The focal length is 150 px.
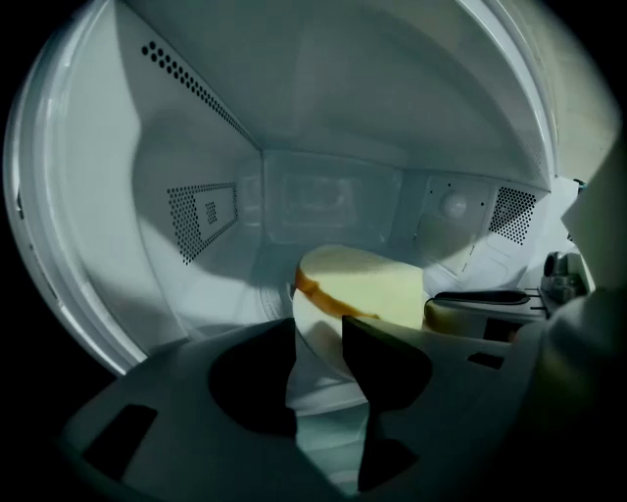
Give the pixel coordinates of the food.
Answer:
(362, 283)

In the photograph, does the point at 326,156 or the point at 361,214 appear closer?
the point at 326,156

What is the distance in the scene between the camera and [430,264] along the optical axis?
205mm

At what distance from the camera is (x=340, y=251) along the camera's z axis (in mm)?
170

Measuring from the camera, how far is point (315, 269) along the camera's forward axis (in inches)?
5.46

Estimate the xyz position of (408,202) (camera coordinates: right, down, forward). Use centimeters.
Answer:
(17.9, -8.7, 25.6)

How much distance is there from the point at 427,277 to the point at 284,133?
0.29 m

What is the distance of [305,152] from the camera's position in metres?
0.22

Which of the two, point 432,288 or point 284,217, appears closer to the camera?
point 432,288

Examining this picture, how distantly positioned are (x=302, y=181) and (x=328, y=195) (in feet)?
0.18

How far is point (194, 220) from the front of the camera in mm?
97

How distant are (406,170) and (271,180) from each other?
25.5 cm

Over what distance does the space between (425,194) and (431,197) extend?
0.01m

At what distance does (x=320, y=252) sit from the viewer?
168 mm

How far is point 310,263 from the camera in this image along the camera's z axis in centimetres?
14.7

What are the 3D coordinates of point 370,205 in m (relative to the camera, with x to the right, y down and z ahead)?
(0.111, -0.085, 0.287)

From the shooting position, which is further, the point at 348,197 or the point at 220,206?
the point at 348,197

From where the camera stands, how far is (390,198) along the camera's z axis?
284 millimetres

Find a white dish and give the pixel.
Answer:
(323,337)
